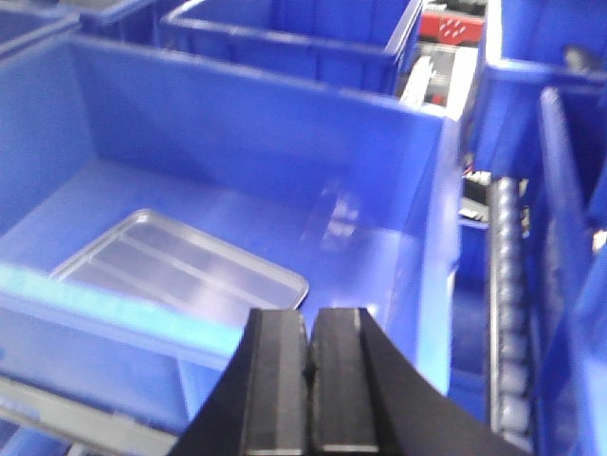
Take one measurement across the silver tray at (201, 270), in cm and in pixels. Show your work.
Real size ~ 23.9 cm
Edge pixels: (92, 241), (305, 298)
Size in pixels = sqrt((305 - 92)**2 + (298 - 241)**2) = 220 px
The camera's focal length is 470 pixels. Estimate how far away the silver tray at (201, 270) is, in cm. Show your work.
Depth = focal length * real size / size in pixels = 470 * 23.9 / 220 = 51.1 cm
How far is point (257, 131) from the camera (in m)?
0.548
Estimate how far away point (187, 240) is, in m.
0.531
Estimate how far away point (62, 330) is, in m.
0.310
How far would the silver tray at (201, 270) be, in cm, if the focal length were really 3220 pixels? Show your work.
Depth = focal length * real size / size in pixels = 3220 * 23.9 / 220 = 349.8 cm
